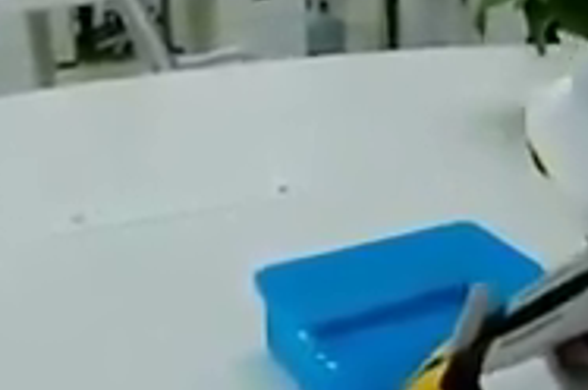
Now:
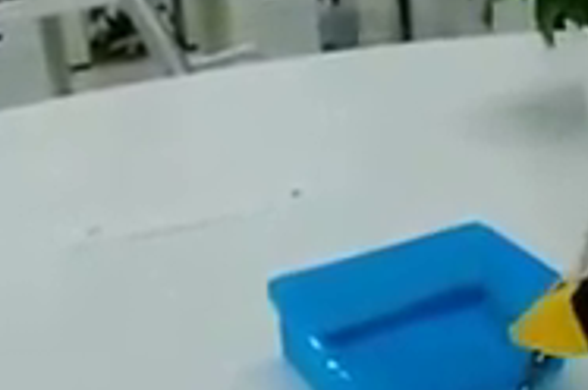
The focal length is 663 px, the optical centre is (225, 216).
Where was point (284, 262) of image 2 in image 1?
[271, 254]
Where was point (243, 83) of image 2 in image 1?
[231, 81]
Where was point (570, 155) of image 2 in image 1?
hidden
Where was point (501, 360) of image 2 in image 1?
hidden
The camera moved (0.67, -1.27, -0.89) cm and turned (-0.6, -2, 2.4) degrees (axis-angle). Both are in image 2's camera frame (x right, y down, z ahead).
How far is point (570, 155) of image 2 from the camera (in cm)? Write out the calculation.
Same point in image 1: hidden, so can't triangulate
Depth by eye ~ 66.7 cm
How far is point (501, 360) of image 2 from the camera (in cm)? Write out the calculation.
Same point in image 1: hidden, so can't triangulate
Depth by eye ~ 34.9 cm
